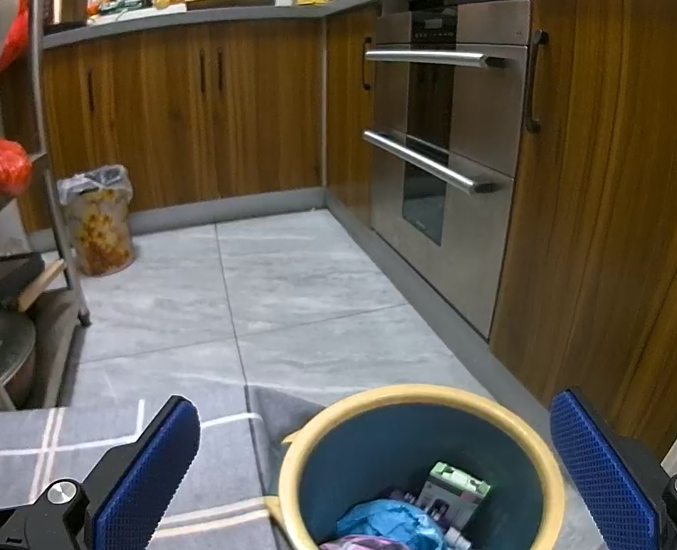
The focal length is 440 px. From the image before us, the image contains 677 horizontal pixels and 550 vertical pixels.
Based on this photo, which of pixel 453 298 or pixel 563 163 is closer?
pixel 563 163

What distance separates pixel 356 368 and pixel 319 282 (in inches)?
14.91

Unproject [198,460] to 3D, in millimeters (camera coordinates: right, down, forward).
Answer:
(-150, 194, 416)

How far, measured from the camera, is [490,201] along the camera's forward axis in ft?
2.33

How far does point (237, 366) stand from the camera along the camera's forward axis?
0.92 m

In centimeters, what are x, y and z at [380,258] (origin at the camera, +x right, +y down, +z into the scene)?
(12.3, -4.8, 128.3)

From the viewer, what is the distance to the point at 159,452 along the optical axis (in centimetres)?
8.7

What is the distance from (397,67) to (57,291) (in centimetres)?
101.8

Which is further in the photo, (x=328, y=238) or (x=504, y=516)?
(x=328, y=238)

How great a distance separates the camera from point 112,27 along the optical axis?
45.90 inches

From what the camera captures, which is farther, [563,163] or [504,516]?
[563,163]

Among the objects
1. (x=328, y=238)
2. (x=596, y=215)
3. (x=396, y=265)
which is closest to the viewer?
(x=596, y=215)

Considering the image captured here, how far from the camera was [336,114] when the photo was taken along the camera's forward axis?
1434 mm

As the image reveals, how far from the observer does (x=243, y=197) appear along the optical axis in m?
1.63

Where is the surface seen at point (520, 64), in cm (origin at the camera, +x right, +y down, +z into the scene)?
(26.7, -31.8, 56.1)

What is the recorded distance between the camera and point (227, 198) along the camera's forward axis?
160.6 cm

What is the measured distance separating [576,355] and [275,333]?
0.68 meters

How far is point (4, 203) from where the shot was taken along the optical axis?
1.903 feet

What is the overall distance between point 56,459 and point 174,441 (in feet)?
1.49

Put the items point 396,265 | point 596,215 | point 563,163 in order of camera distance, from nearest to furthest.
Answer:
1. point 596,215
2. point 563,163
3. point 396,265

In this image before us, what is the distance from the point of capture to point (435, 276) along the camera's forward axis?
951 millimetres

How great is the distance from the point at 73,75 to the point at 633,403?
1732mm

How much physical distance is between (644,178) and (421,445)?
409 mm
